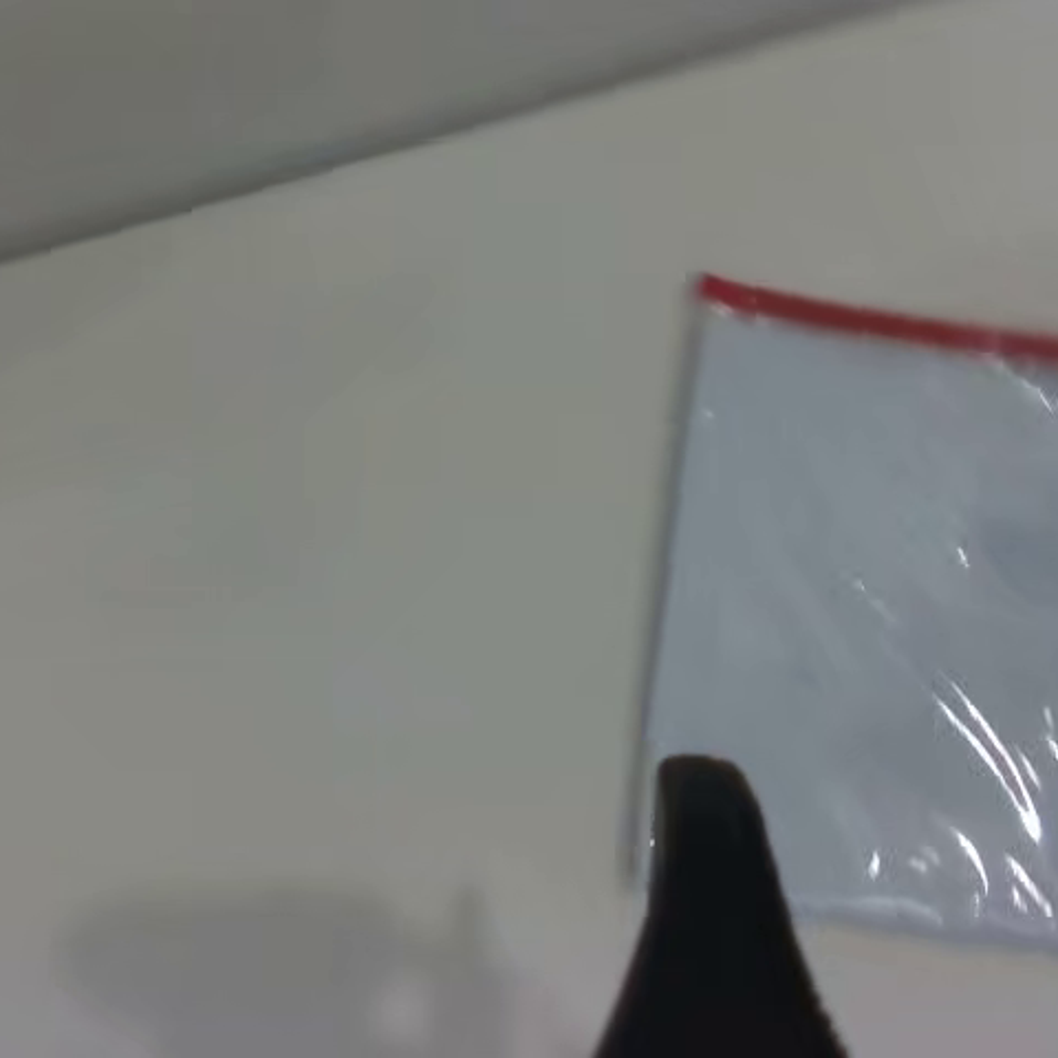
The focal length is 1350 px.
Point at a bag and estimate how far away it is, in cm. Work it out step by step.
Pixel: (918, 638)
Edges: (896, 927), (973, 325)
Apparent size = sqrt((973 - 896)^2 + (927 - 325)^2) = 607 px
Actual size: about 23.3 cm
Distance = focal length * actual size / apparent size = 1350 * 23.3 / 607 = 51.8 cm
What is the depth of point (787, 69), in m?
0.567
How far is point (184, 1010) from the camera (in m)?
0.427
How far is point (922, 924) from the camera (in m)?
0.460
